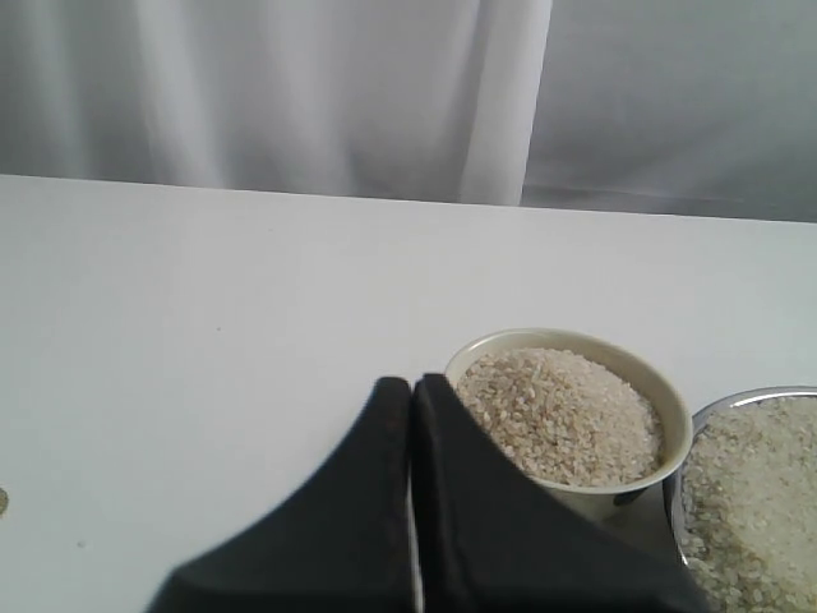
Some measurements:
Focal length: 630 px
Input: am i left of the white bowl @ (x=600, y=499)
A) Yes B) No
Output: A) Yes
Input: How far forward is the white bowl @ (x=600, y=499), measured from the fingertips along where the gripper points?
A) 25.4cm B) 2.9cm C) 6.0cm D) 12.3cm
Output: D) 12.3cm
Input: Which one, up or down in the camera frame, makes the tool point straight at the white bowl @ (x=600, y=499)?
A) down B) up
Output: A) down
